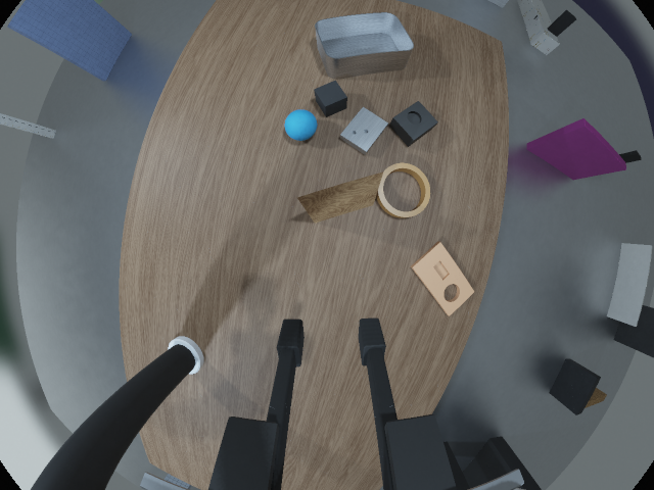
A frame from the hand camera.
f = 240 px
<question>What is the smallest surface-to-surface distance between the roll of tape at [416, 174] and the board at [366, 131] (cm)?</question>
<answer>4.5</answer>
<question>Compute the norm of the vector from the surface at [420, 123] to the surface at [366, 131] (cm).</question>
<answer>9.9</answer>
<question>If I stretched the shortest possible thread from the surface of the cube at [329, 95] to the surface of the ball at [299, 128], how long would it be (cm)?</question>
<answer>2.3</answer>
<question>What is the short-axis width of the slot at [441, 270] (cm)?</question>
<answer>1.8</answer>
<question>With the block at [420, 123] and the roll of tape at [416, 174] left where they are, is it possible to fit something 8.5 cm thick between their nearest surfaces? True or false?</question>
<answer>false</answer>
